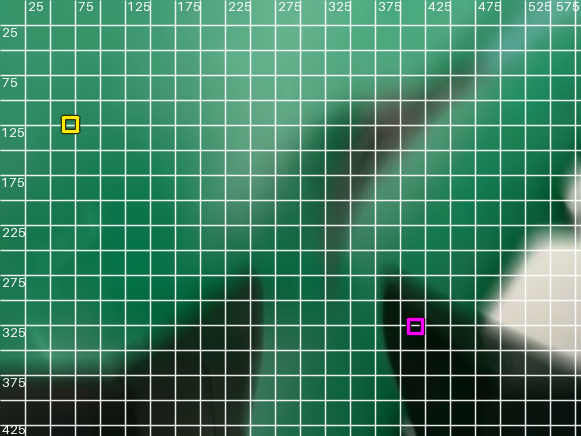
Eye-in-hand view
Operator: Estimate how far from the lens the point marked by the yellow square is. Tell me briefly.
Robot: 9.0 cm or so.
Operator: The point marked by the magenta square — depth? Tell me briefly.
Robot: Approximately 8.2 cm.
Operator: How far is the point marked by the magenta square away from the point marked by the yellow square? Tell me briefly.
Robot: It's about 9.0 cm.
